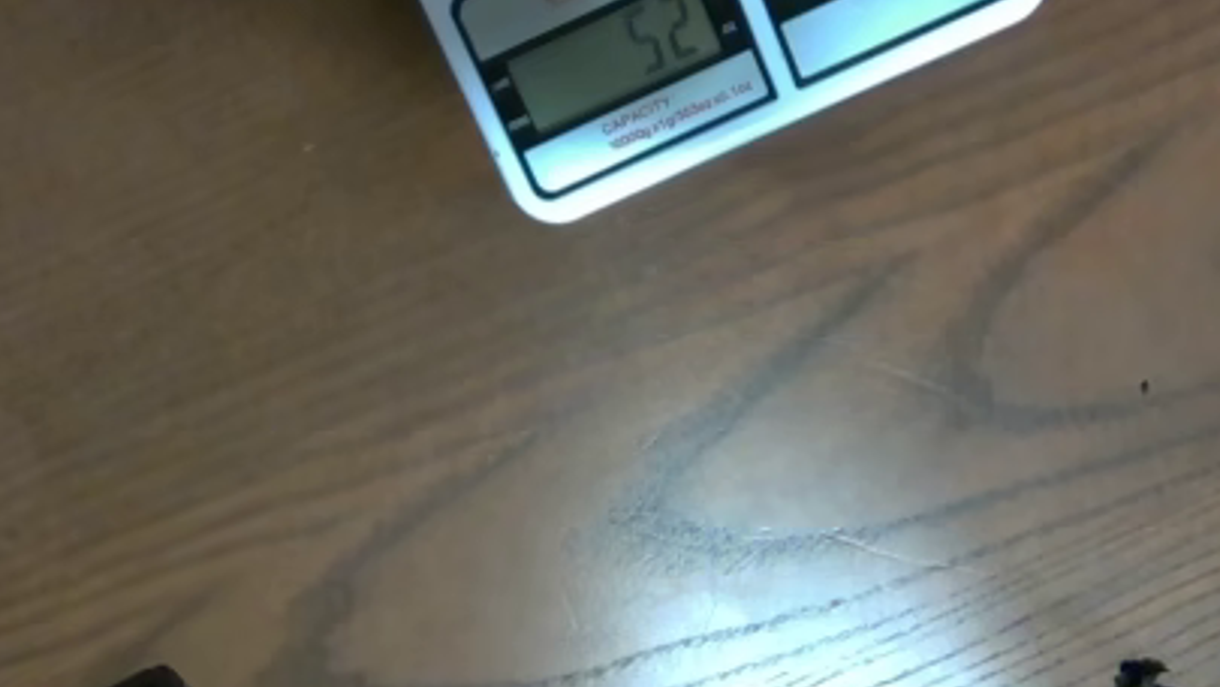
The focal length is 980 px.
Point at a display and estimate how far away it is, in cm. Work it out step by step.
Location: (646, 43)
Edge pixels: (521, 98), (705, 15)
Span in pixels = sqrt((705 - 521)^2 + (98 - 15)^2) = 202 px
True span ≈ 5.1 cm
Depth = focal length * true span / span in pixels = 980 * 5.1 / 202 = 24.7 cm
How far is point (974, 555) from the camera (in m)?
0.286
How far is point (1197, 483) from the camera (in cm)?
28.4
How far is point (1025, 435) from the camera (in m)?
0.282
